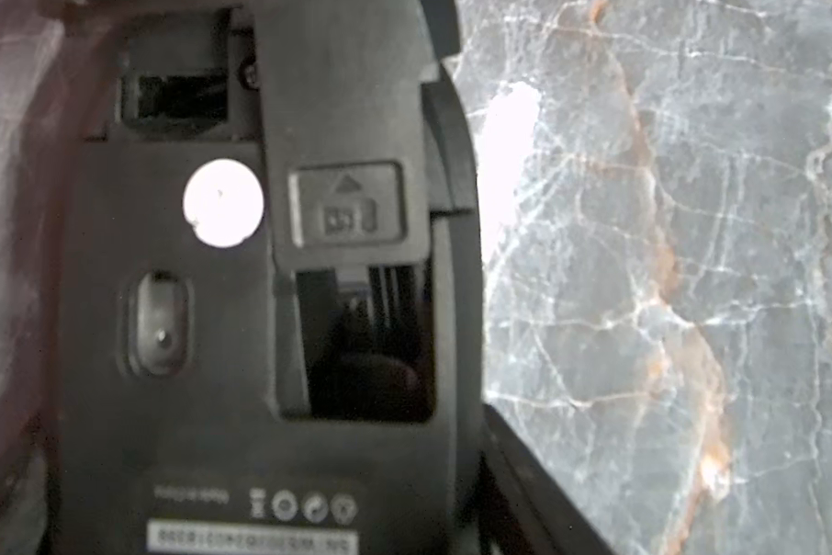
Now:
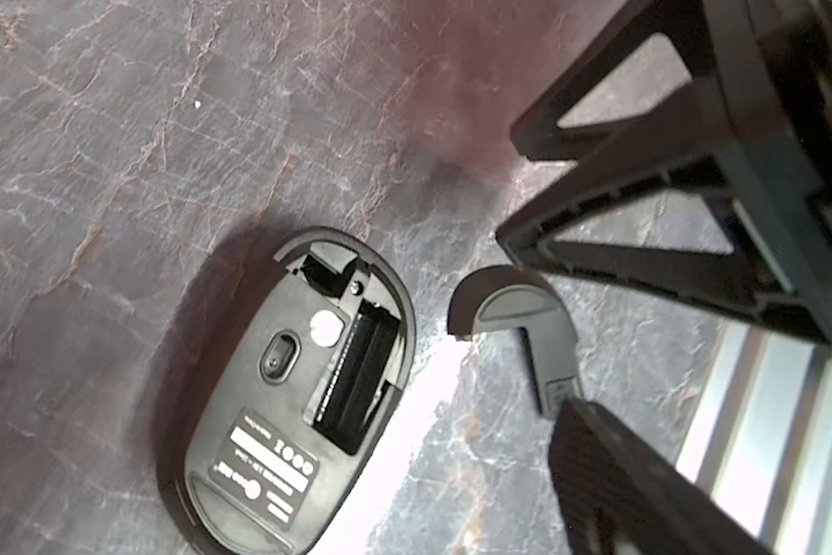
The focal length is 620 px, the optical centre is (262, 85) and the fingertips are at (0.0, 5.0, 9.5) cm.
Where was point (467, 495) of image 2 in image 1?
[688, 395]
